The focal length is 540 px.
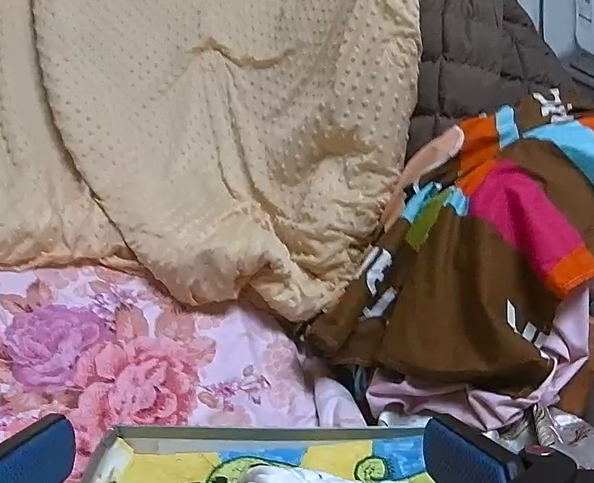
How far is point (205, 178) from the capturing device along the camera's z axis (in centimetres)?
84.9

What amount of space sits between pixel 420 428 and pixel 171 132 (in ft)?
2.009

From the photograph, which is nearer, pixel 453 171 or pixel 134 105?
pixel 453 171

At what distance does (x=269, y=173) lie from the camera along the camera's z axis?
2.830ft

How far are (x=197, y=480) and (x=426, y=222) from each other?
16.20 inches

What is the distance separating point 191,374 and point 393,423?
23.8 cm

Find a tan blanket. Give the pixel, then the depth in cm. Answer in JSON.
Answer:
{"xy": [113, 43], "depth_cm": 86.7}

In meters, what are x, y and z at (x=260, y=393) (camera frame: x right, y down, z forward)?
(-0.042, 0.178, 0.620)

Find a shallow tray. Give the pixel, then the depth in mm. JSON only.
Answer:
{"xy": [128, 436], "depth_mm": 496}

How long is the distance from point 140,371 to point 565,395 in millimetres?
485

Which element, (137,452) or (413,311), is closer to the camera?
(137,452)

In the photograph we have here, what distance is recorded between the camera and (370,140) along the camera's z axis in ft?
2.447

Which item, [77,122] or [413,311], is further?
[77,122]

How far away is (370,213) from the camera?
0.729m

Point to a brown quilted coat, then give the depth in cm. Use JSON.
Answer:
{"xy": [475, 36], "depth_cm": 77.4}

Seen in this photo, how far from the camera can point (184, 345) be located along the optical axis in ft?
2.082

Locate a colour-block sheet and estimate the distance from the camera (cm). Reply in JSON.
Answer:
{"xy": [497, 224], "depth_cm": 56.3}

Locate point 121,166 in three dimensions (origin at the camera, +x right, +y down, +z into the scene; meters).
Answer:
(-0.257, -0.115, 0.770)

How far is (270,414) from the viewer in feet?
1.937

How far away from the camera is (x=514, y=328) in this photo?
1.729 ft

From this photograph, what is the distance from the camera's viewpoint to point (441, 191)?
2.254 ft

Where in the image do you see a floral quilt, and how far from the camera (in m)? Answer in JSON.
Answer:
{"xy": [27, 355], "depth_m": 0.547}
